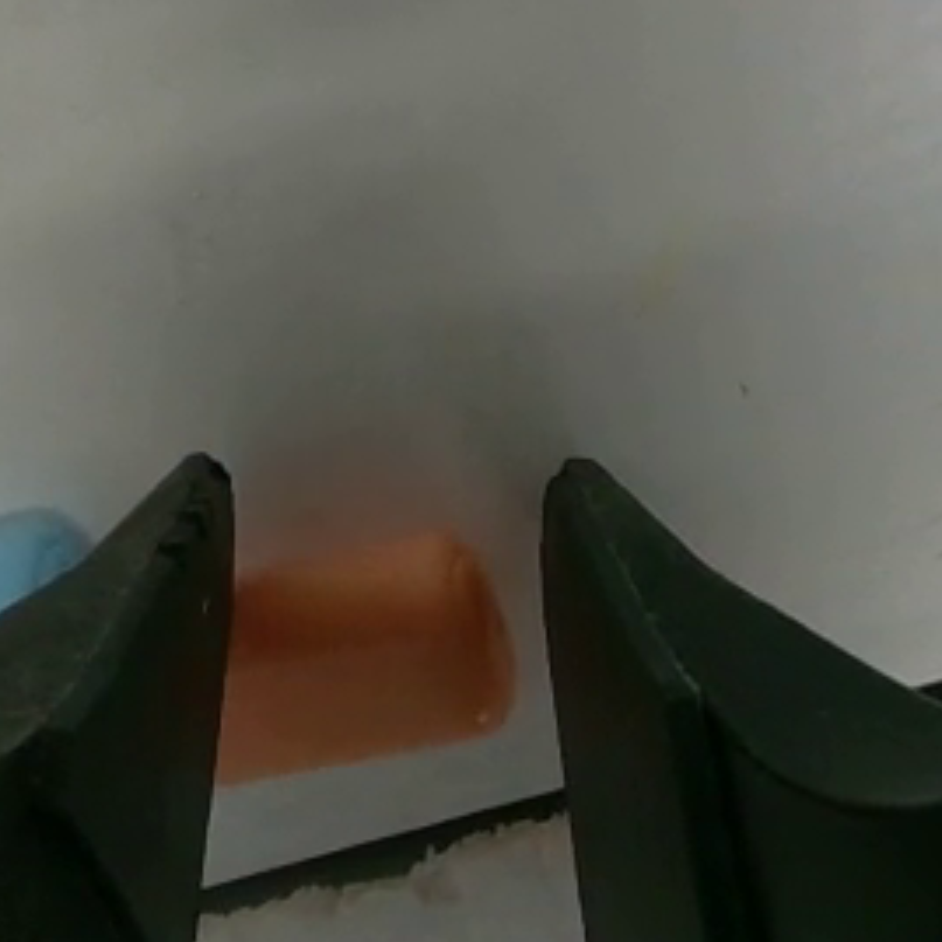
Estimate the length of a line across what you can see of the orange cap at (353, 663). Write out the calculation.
Real size ≈ 2.3 cm
Endpoints: (332, 556), (373, 758)
Apparent size = √((373 − 332)² + (758 − 556)²) = 206 px
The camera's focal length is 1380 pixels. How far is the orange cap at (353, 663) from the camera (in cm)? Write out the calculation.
Distance = focal length × real size / apparent size = 1380 × 2.3 / 206 = 15.4 cm
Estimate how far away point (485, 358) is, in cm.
14.3
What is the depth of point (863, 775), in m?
0.07
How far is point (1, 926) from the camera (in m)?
0.06
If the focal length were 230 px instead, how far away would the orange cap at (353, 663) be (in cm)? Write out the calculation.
Distance = focal length × real size / apparent size = 230 × 2.3 / 206 = 2.6 cm
